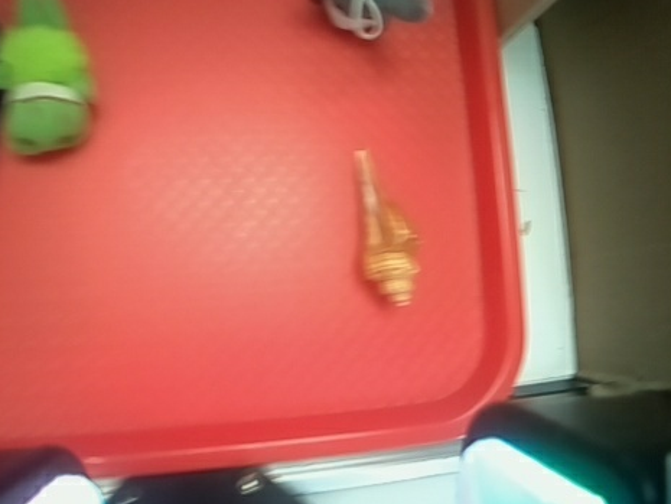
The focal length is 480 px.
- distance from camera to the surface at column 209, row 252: 249 millimeters
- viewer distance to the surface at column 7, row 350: 220 millimeters
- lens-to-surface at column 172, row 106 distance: 251 millimeters
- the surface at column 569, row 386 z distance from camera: 298 millimeters
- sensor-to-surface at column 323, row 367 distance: 257 millimeters
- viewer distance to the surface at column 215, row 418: 241 millimeters
